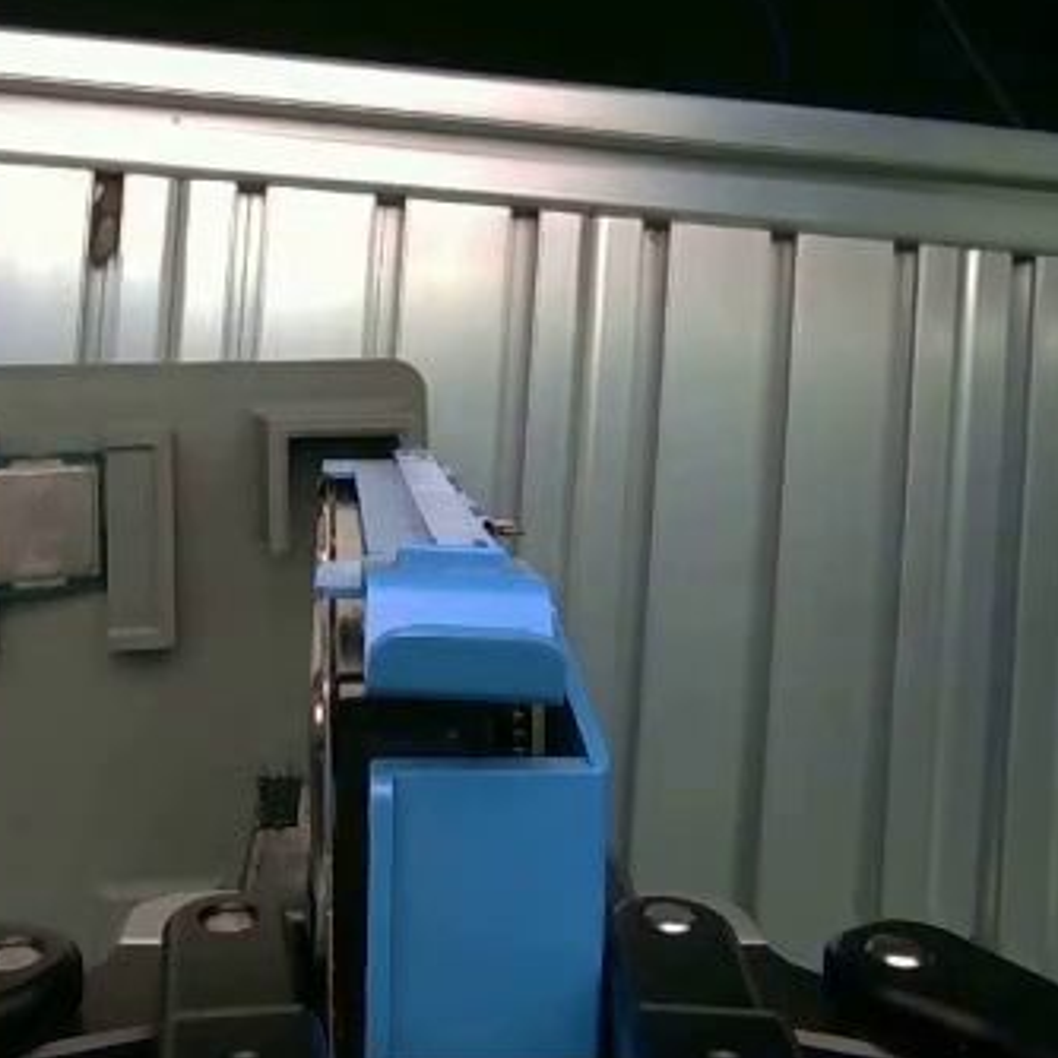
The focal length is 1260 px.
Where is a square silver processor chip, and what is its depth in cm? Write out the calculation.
Position in the image: (33, 505)
Edge pixels: (36, 460), (36, 587)
Size in the image = 587 - 460 = 127 px
True size ≈ 3.4 cm
Depth = focal length * true size / size in the image = 1260 * 3.4 / 127 = 33.7 cm
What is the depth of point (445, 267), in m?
0.365
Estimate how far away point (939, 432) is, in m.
0.383
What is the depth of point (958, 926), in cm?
37.8
